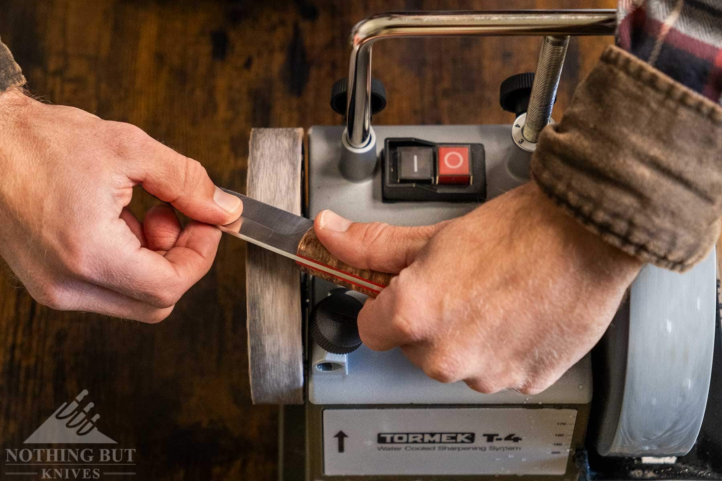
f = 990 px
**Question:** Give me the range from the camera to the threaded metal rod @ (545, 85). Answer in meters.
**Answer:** 0.490

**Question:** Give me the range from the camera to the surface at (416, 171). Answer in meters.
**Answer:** 0.517

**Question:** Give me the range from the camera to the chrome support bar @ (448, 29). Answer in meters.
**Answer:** 0.453

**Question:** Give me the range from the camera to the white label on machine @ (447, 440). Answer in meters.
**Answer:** 0.523

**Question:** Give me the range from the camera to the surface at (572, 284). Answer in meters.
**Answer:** 0.419

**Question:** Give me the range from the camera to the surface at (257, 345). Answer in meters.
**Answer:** 0.495

